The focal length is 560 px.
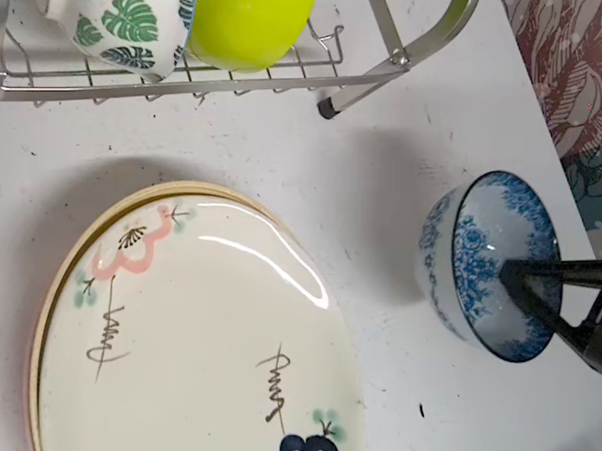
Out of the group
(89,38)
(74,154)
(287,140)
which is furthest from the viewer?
(287,140)

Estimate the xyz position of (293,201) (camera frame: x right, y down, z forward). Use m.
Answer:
(-0.009, -0.018, 0.444)

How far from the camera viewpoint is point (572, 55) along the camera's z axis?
0.797 meters

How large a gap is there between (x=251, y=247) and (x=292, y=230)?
83mm

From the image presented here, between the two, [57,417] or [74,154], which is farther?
[74,154]

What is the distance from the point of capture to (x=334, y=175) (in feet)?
1.577

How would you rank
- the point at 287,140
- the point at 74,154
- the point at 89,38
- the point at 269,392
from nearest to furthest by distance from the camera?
the point at 89,38 → the point at 74,154 → the point at 269,392 → the point at 287,140

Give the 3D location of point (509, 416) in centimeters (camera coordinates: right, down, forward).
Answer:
(16.1, 14.6, 55.3)

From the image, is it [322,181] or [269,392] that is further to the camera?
[322,181]

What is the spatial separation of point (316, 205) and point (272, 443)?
176 mm

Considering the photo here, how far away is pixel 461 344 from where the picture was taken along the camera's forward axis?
53.5 cm

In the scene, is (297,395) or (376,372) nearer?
(297,395)

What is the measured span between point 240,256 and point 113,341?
0.095 metres

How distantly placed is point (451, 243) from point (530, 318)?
0.104 meters

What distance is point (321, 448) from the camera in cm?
35.9

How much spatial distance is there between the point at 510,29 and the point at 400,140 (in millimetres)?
299

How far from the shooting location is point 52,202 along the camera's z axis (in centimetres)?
30.7

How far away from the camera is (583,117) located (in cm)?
79.7

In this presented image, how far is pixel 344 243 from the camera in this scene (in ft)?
1.536

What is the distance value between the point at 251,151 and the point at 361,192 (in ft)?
0.367

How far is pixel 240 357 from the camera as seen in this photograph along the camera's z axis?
343 millimetres

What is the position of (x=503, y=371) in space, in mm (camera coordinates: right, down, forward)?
(161, 114, 564)

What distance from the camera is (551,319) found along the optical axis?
44.6cm
